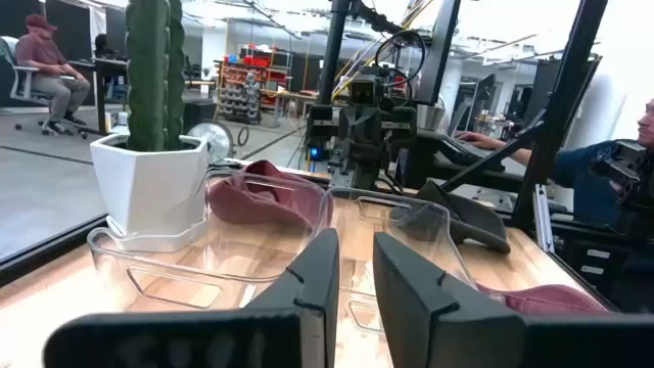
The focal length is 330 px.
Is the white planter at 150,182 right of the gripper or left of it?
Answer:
left
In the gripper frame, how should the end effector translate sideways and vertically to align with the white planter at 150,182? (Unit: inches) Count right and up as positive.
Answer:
[-9.5, -3.3]
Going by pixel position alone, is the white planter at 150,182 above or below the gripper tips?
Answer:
above
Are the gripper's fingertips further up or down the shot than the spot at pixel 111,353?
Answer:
up
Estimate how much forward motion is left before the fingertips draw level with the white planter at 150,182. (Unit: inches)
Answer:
11.9
